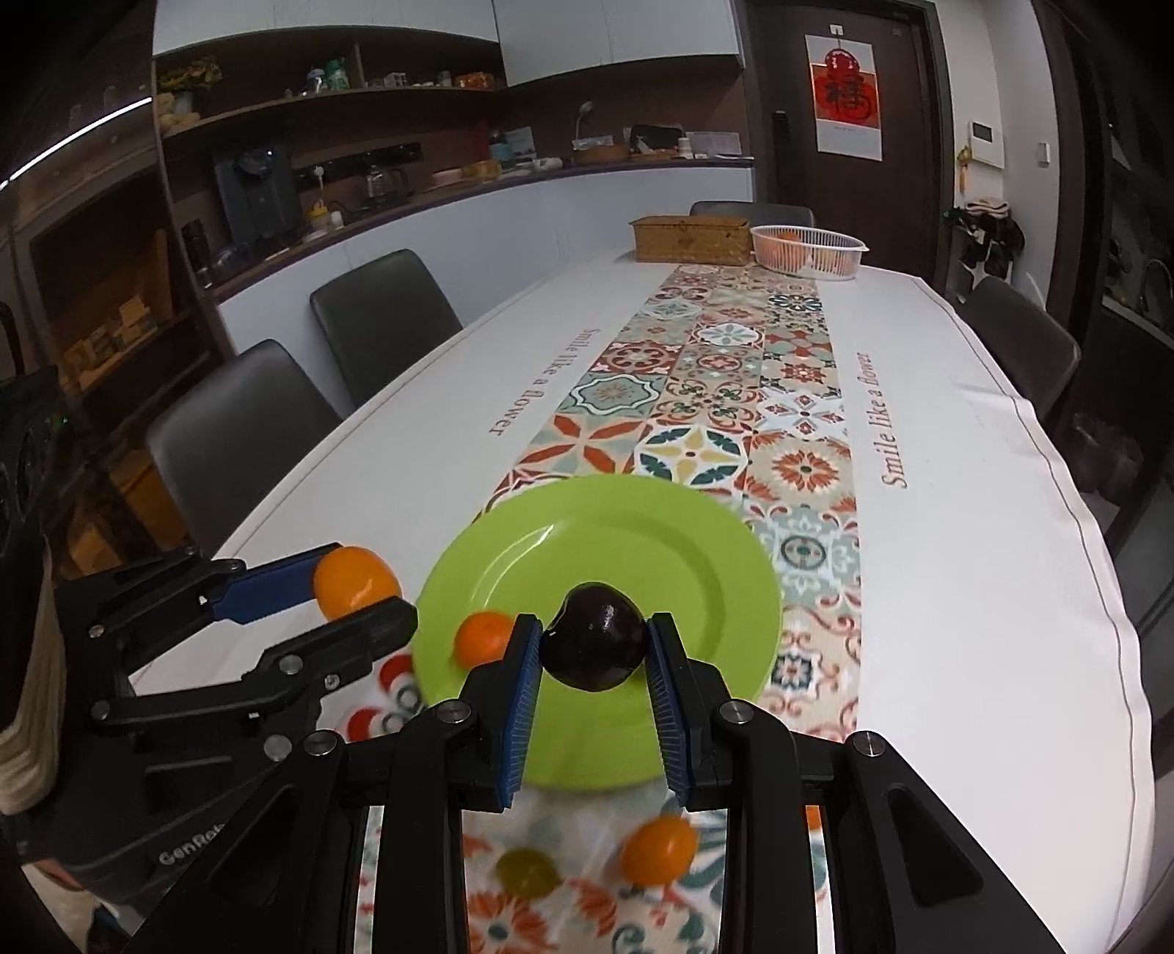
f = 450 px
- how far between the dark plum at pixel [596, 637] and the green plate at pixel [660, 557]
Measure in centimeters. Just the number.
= 18.8
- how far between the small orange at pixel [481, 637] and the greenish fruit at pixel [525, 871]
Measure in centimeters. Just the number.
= 12.3
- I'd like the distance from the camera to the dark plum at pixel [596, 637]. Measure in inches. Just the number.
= 4.3
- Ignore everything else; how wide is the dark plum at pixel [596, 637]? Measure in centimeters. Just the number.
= 2.5
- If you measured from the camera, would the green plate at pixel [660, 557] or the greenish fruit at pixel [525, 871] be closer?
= greenish fruit
